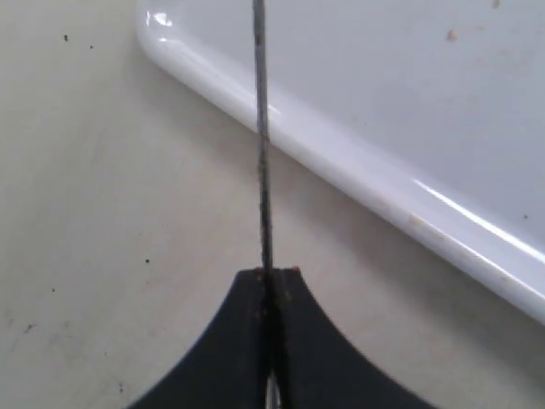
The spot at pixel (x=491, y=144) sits 5.9 inches from the camera.
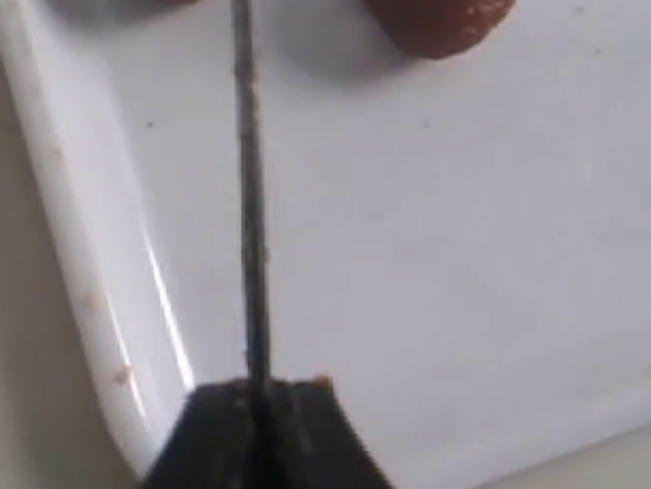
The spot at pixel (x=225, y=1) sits 8.1 inches from the camera.
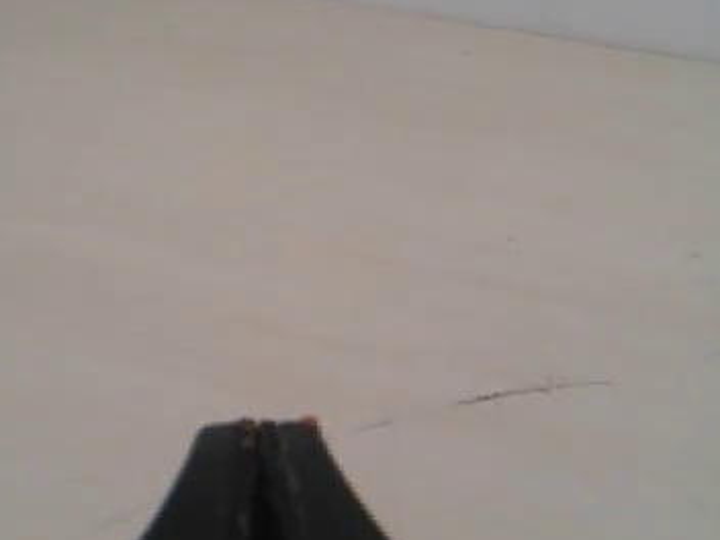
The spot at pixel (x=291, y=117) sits 21.6 inches from the camera.
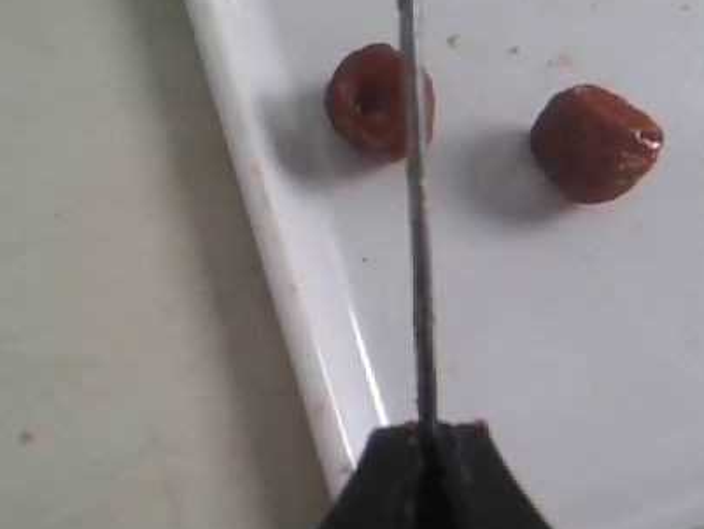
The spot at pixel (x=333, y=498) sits 7.4 inches from the camera.
